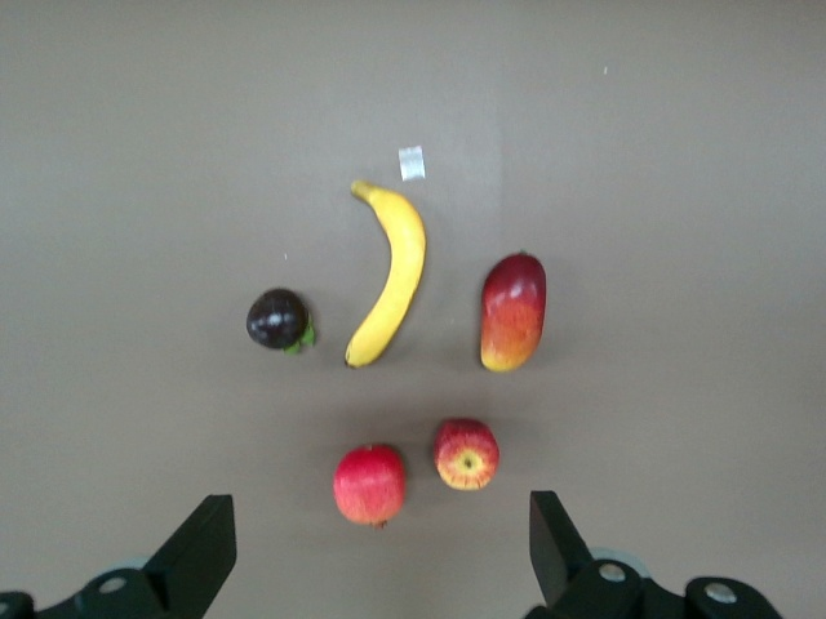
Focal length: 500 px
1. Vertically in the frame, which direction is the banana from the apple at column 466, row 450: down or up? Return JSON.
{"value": "up"}
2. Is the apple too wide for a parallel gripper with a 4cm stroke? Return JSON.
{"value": true}
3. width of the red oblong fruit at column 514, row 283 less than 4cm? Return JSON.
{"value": false}
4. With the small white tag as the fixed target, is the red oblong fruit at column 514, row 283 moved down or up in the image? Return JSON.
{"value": "up"}
